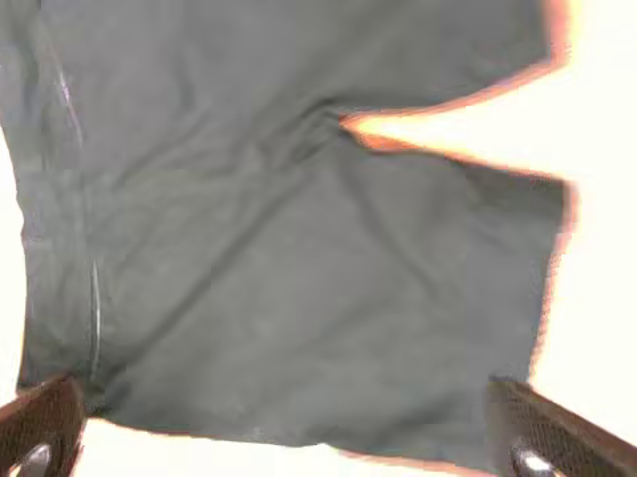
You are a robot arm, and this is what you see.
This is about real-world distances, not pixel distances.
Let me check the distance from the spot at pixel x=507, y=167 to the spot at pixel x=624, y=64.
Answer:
approximately 103 millimetres
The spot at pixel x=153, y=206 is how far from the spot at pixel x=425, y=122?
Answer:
approximately 263 millimetres
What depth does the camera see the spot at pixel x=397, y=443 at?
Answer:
approximately 389 millimetres
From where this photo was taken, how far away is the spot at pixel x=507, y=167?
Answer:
approximately 344 millimetres
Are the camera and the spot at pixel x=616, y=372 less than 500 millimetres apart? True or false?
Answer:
true
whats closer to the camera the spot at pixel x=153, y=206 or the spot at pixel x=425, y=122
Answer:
the spot at pixel x=425, y=122
